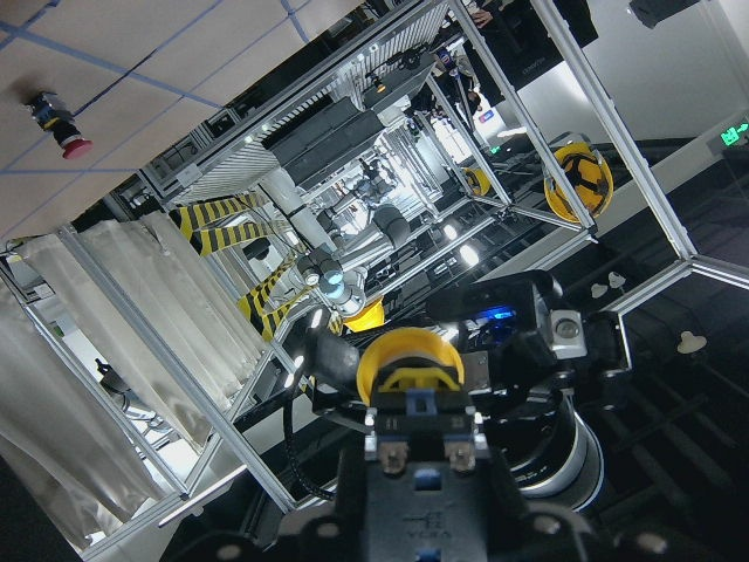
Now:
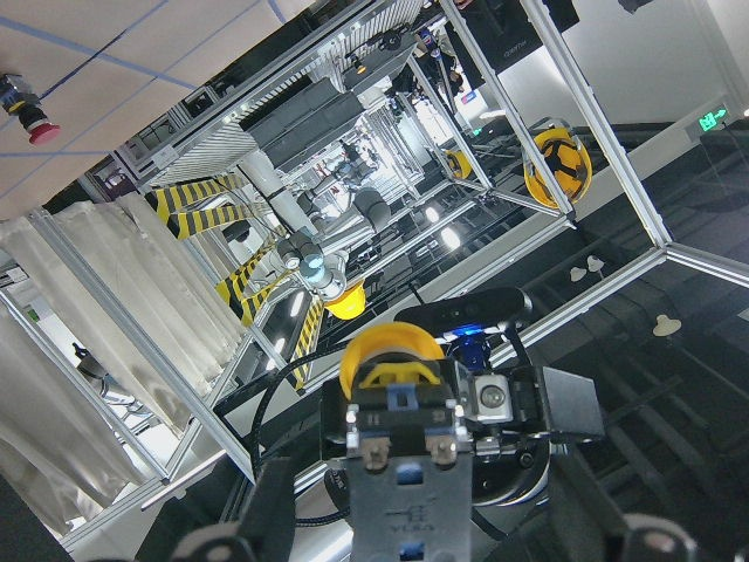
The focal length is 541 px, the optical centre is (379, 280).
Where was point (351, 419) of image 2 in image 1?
moved
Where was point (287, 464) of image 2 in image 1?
moved
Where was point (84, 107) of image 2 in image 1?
[114, 125]
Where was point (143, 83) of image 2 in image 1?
[170, 102]
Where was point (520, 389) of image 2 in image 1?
moved
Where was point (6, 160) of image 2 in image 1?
[38, 177]
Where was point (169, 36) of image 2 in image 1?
[197, 56]
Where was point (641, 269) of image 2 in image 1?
[665, 283]
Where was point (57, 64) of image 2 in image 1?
[90, 83]
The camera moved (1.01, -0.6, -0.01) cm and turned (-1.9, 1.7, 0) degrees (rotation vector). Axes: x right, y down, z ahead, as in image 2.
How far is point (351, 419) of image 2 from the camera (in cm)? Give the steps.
Same point in image 1: it moved, so can't triangulate
Depth ≈ 19.0 cm
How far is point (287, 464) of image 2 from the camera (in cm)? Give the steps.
Same point in image 1: it moved, so can't triangulate
Depth ≈ 17.5 cm
